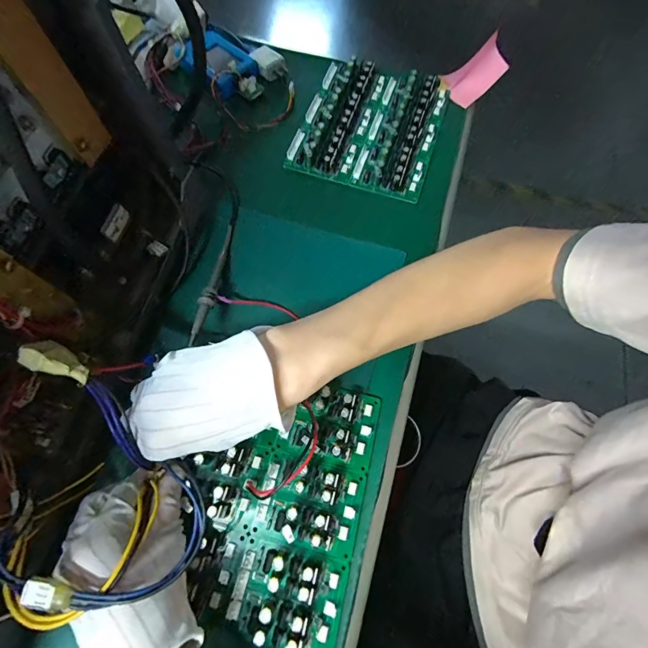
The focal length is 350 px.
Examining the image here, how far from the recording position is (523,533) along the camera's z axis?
412mm

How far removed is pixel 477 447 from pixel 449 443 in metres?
0.039

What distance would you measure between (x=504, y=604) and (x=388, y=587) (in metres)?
0.153

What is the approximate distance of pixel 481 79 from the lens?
0.497m

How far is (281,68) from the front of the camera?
0.502 m

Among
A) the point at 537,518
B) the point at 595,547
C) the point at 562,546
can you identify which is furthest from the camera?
the point at 537,518

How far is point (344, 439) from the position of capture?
311 millimetres

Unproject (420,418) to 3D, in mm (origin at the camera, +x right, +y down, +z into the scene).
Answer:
(154, 150, 560)

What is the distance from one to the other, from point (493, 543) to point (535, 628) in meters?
0.114

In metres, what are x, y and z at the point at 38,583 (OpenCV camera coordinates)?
(-0.165, 0.150, 0.205)

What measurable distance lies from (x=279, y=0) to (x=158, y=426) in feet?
9.373

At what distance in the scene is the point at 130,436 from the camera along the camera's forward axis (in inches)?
9.51

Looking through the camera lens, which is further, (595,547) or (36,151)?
(595,547)

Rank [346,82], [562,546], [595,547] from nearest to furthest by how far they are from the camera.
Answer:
[595,547] < [562,546] < [346,82]

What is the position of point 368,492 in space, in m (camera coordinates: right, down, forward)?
(0.039, 0.150, 0.314)

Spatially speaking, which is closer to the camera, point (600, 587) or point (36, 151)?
point (36, 151)

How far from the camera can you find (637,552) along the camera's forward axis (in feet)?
0.877

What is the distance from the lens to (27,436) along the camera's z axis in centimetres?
27.7

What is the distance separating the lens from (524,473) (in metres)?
0.430

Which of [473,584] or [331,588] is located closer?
[331,588]

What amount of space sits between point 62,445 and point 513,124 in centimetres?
70.2

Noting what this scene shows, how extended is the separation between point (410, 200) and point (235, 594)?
436 mm

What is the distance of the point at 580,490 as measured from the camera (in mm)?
358
